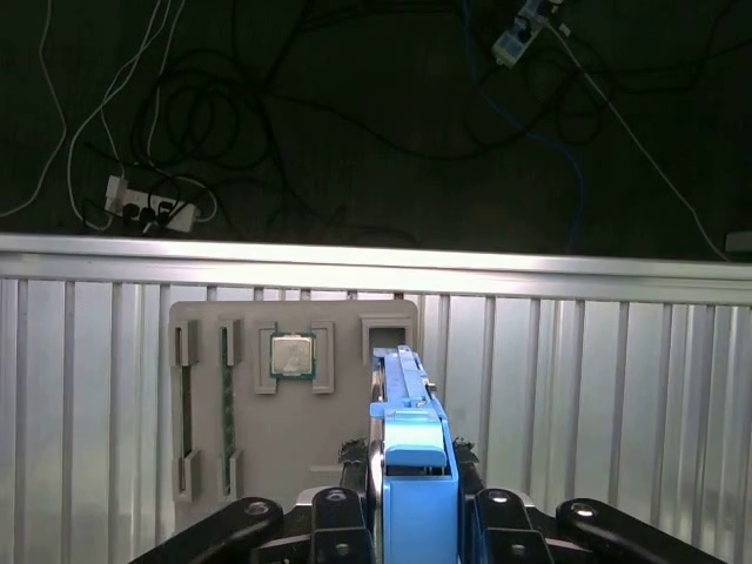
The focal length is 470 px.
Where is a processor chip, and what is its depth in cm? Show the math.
Position in the image: (294, 349)
Opposite edges: (270, 356), (314, 356)
Size in pixels = 314 − 270 = 44 px
Physical size ≈ 3.5 cm
Depth = focal length × physical size ÷ size in pixels = 470 × 3.5 ÷ 44 = 37.4 cm
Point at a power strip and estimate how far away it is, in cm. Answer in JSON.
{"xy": [121, 194], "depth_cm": 115.9}
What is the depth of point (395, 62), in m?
1.170
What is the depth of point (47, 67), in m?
1.170
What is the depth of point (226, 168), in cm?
117.8
